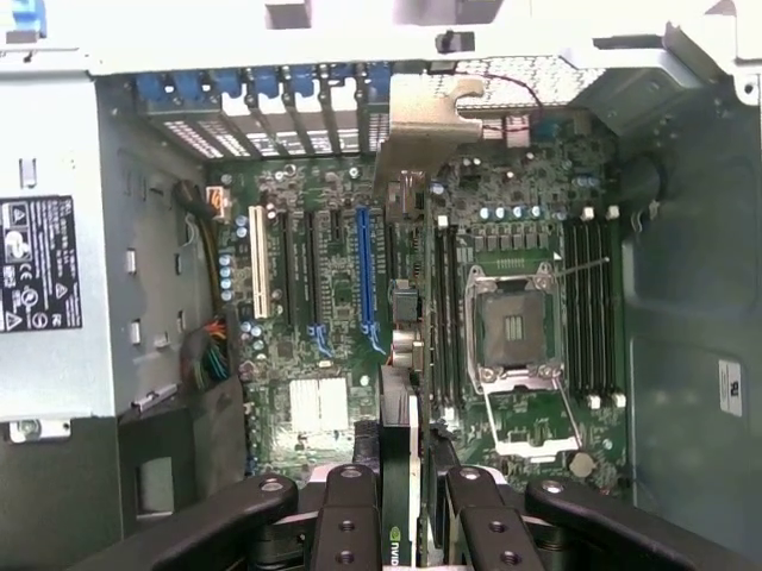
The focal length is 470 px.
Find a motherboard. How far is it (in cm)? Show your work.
Location: (501, 262)
Endpoints: (239, 322), (621, 304)
Span in the image = sqrt((621 - 239)^2 + (322 - 304)^2) = 382 px
Real span: about 30.5 cm
Distance from the camera = focal length * real span / span in the image = 470 * 30.5 / 382 = 37.5 cm
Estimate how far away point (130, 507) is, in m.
0.229
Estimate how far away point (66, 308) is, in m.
0.223
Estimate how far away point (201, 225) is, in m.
0.349
